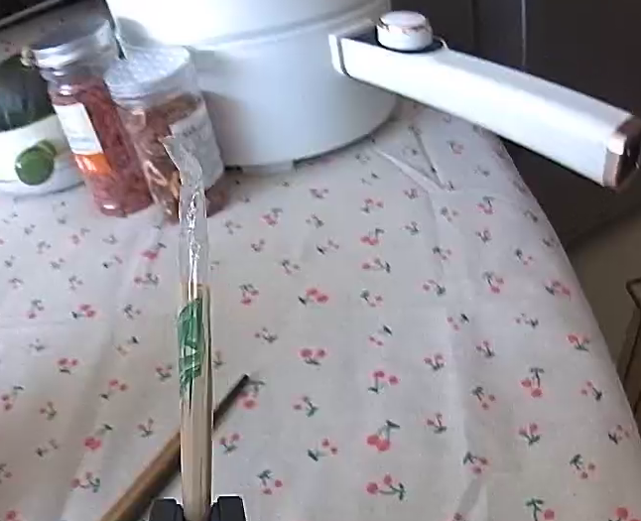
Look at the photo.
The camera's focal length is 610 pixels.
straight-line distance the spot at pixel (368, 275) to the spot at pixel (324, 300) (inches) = 1.3
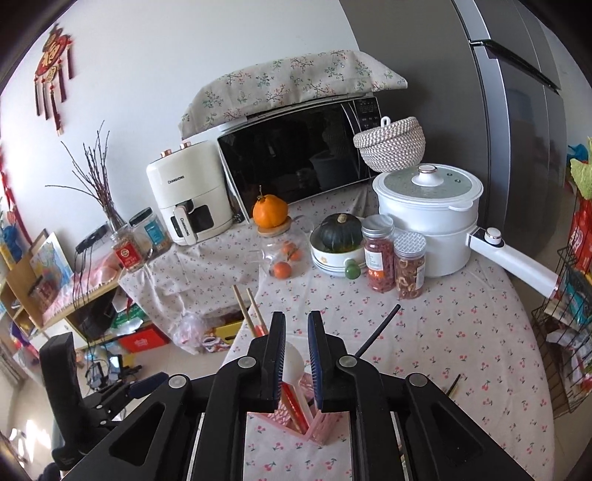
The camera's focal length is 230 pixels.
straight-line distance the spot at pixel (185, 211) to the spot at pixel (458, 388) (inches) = 27.6
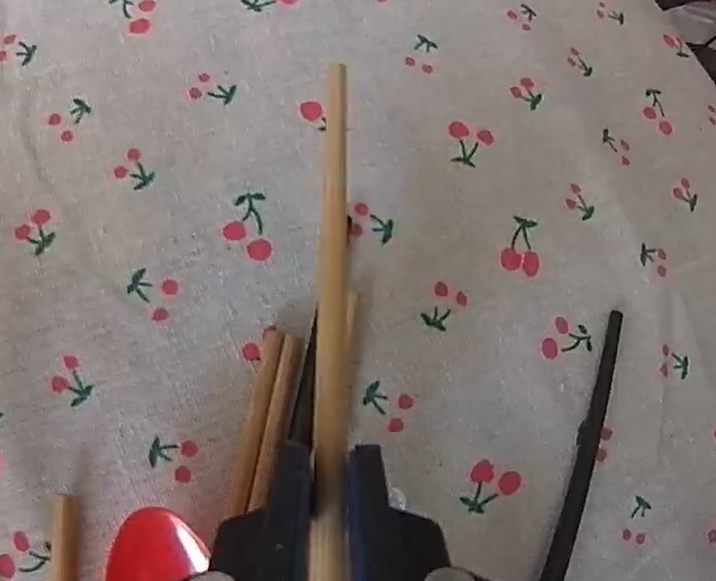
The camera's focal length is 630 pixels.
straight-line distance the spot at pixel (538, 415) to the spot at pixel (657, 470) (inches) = 1.8
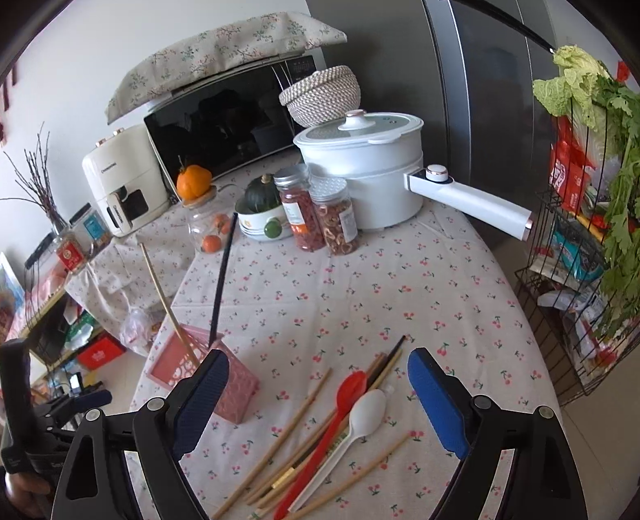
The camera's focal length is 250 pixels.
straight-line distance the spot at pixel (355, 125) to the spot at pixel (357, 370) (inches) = 15.1
